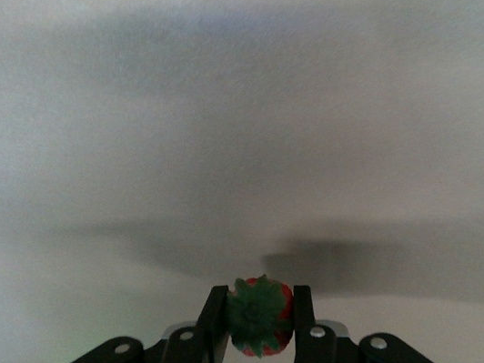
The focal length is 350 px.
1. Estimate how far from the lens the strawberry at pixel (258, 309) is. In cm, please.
13.5
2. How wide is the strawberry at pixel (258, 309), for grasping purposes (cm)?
2.5
